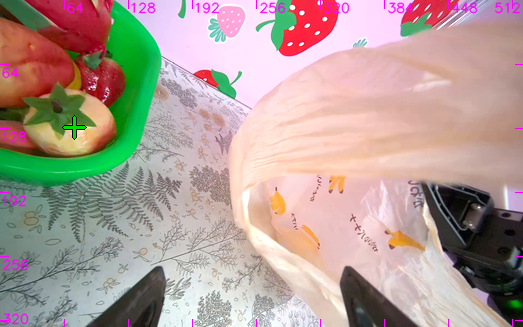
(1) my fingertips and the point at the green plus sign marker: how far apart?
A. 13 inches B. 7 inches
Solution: B
